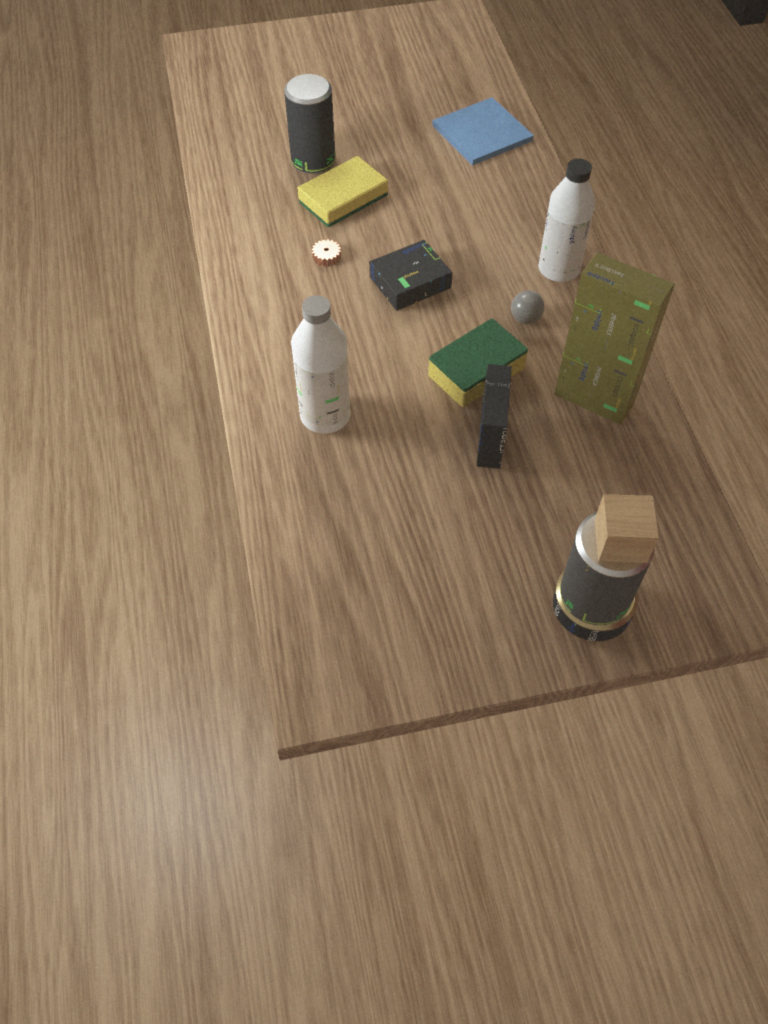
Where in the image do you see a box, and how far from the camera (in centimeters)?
[410,274], 126.8 centimeters

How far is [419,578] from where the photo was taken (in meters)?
1.058

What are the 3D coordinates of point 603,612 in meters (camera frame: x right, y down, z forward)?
(0.217, 0.100, 0.959)

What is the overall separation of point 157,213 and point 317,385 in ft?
5.944

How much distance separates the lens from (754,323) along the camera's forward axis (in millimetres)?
2448

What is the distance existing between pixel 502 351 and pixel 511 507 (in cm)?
20.8

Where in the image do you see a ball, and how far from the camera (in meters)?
(527, 307), 1.226 meters

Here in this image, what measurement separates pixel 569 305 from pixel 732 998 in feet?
3.904

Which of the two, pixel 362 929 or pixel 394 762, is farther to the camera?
pixel 394 762

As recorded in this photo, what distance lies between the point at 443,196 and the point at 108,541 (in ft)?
3.658

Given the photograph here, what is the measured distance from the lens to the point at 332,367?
3.512 feet

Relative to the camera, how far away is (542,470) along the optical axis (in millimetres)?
1135

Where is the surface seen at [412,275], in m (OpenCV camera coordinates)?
(0.037, -0.310, 1.267)

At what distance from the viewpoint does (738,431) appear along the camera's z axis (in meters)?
2.264

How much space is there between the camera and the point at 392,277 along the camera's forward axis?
49.82 inches

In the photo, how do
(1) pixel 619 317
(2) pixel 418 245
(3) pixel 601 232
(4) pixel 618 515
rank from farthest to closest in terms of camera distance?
(3) pixel 601 232, (2) pixel 418 245, (1) pixel 619 317, (4) pixel 618 515

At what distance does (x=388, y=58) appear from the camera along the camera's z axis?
1.577 m

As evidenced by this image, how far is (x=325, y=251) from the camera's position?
4.312 feet

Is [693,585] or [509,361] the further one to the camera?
[509,361]
